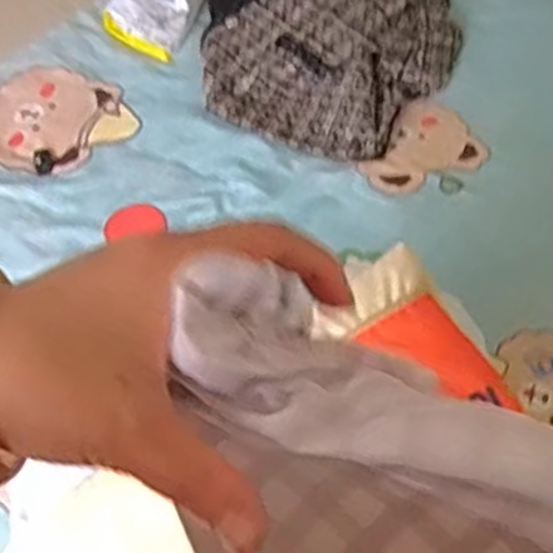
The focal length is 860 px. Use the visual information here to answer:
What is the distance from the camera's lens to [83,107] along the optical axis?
4.039 ft

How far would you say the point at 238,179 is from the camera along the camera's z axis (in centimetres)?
116.0

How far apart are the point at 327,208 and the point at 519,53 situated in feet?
1.45

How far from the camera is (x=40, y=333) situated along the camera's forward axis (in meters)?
0.26

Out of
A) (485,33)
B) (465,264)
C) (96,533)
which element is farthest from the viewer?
(485,33)

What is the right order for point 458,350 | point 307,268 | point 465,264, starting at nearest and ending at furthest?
point 307,268
point 458,350
point 465,264

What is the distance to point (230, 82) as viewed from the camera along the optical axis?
1240 millimetres

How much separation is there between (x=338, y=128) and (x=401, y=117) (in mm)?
96

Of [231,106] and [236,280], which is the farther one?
[231,106]

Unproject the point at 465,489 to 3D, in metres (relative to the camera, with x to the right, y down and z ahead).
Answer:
(0.059, 0.066, 0.262)

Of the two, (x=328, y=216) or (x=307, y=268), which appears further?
(x=328, y=216)

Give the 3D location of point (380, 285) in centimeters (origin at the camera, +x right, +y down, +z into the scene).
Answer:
(8.8, 0.8, 72.4)

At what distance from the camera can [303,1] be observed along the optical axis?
4.188ft

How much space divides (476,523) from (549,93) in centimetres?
108.8

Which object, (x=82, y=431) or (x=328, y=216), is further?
(x=328, y=216)

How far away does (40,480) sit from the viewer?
2.821ft

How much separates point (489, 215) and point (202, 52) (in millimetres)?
481

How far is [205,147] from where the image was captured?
3.900 ft

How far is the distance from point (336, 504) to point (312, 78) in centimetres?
99.3

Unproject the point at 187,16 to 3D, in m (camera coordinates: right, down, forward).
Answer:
(-0.132, -0.389, 1.310)

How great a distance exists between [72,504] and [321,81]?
700 mm

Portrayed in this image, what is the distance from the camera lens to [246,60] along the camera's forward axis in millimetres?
1253

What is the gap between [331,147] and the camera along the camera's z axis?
118.9 cm
